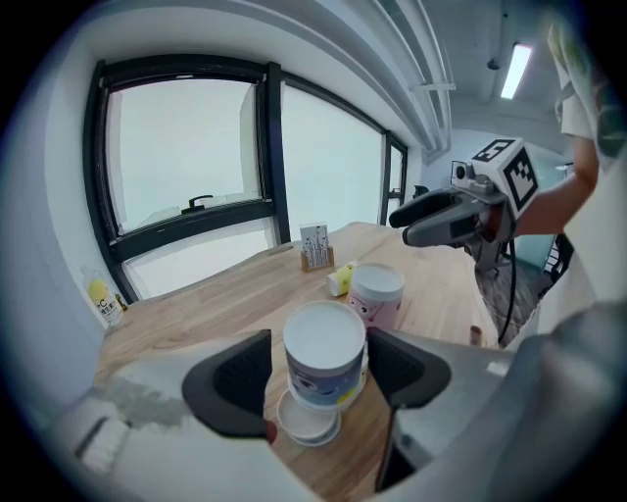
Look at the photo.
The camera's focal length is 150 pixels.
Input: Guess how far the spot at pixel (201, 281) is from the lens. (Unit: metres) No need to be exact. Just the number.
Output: 0.41
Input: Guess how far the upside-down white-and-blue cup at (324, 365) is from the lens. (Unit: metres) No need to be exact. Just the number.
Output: 0.06
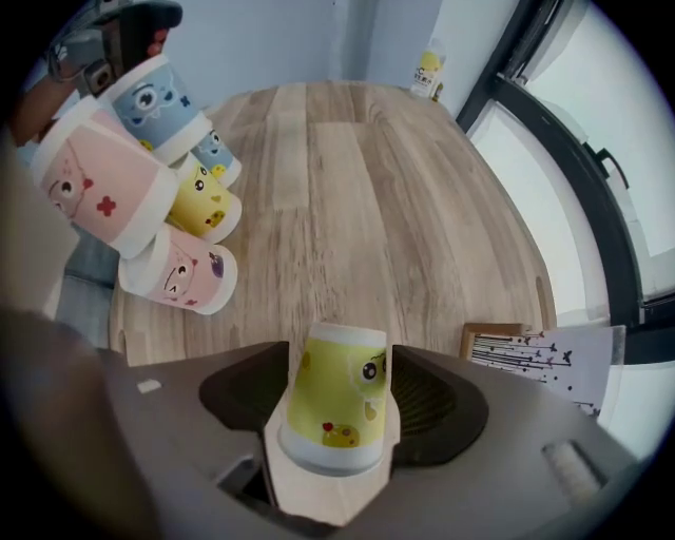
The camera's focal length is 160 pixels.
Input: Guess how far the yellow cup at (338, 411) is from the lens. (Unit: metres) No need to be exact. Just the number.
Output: 0.06
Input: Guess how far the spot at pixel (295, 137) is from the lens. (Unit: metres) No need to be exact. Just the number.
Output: 0.21
